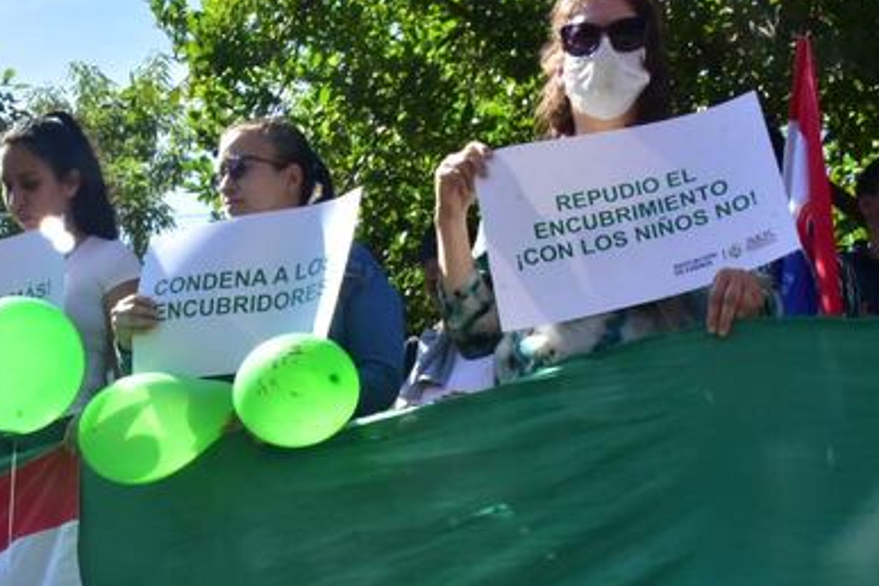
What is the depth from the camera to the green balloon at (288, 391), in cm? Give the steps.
Edges: (232, 390), (359, 390)
True span parallel to the image plane ≈ 27.3 cm
Apparent span = 359 - 232 = 127 px
Focal length ≈ 1750 px
Depth = focal length × true span / apparent span = 1750 × 27.3 / 127 = 376.2 cm
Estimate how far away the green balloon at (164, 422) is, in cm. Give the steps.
Edges: (77, 420), (233, 420)
True span parallel to the image plane ≈ 35.0 cm
Apparent span = 233 - 77 = 156 px
Depth = focal length × true span / apparent span = 1750 × 35.0 / 156 = 392.6 cm
